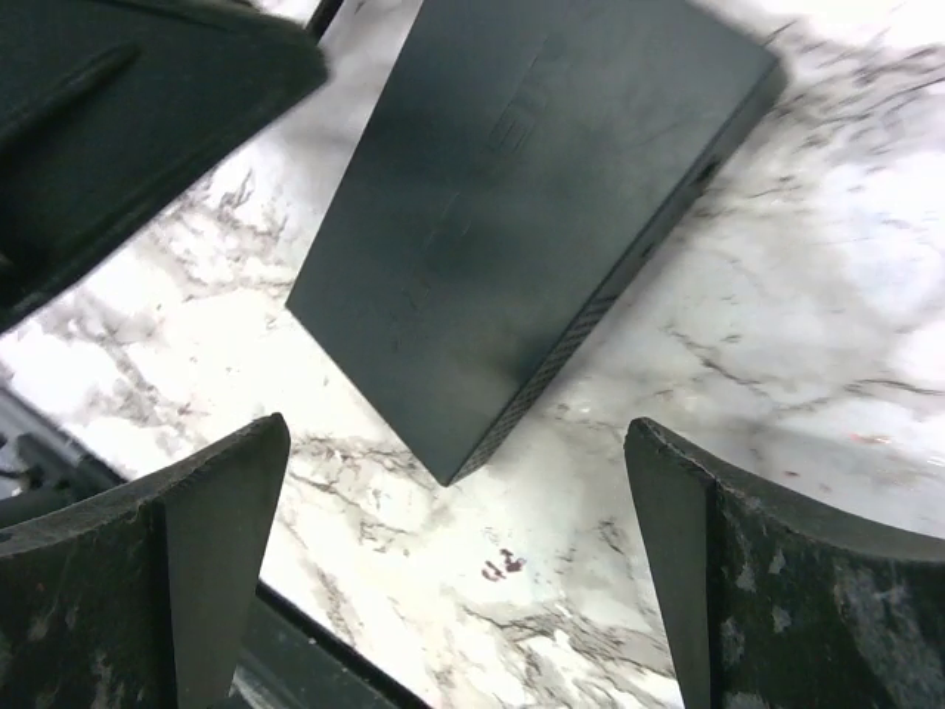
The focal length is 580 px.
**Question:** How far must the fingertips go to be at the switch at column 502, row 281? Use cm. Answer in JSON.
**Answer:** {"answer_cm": 5.3}

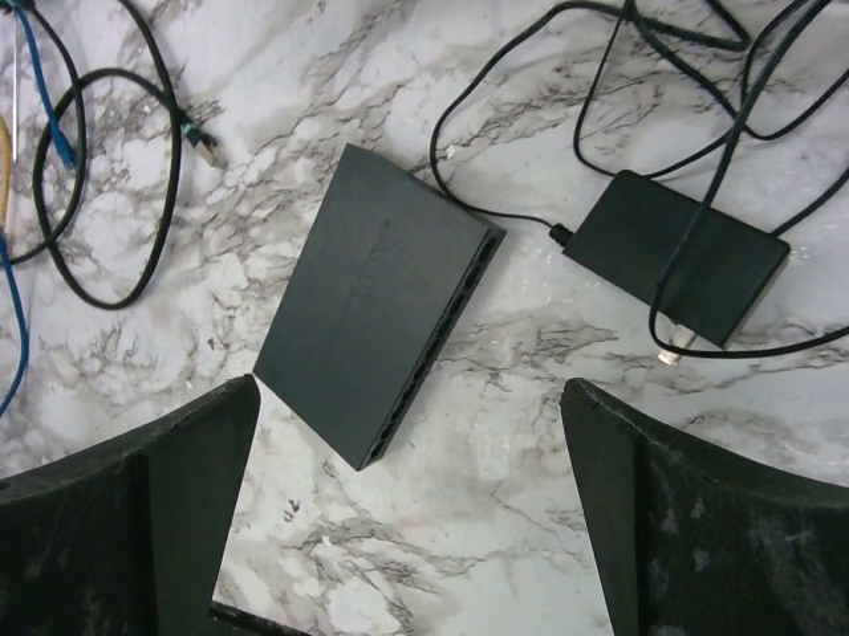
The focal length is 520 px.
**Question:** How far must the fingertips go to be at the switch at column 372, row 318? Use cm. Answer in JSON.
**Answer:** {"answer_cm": 14.1}

